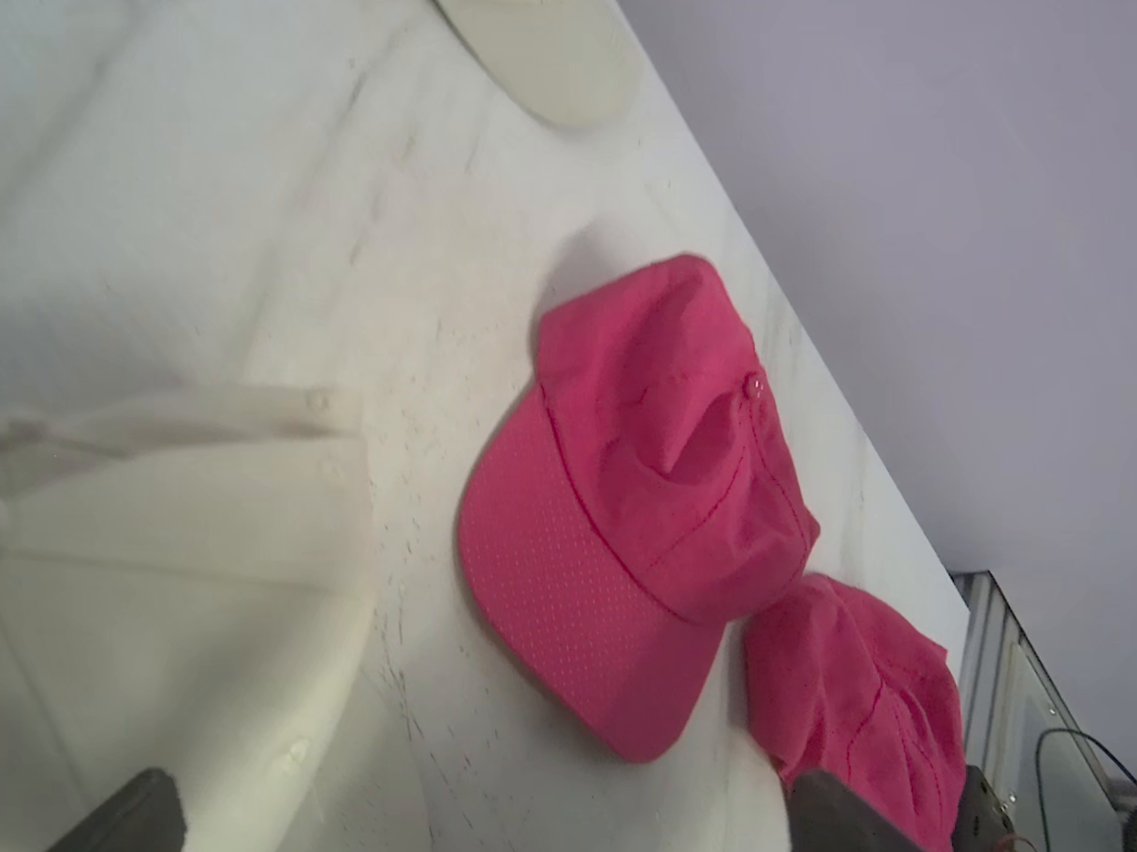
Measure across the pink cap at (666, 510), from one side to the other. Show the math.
True span ≈ 17.2 cm
Edges: (522, 403), (779, 594)
Apparent span = √((779 − 522)² + (594 − 403)²) = 320 px
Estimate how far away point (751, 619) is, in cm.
39.3
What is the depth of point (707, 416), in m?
0.34
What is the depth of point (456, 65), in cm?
37.7
